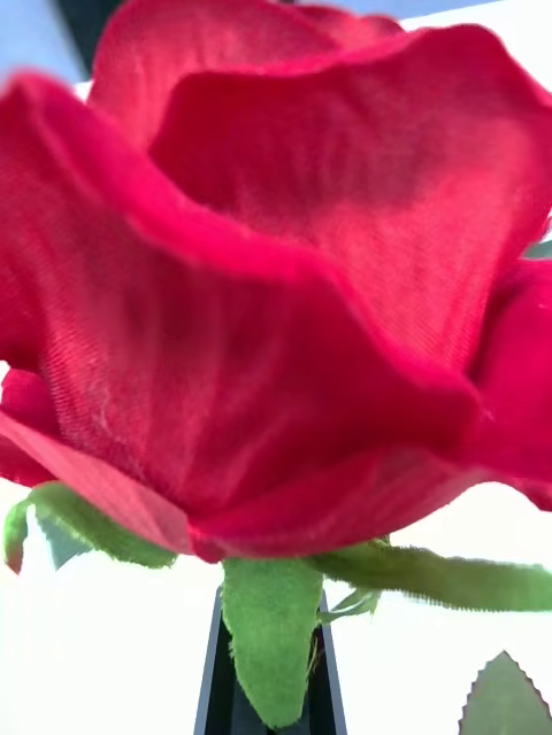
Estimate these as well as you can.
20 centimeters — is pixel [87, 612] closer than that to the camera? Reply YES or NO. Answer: NO
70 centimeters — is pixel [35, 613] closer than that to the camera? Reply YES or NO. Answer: YES
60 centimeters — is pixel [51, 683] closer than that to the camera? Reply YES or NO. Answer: YES
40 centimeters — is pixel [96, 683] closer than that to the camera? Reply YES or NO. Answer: YES
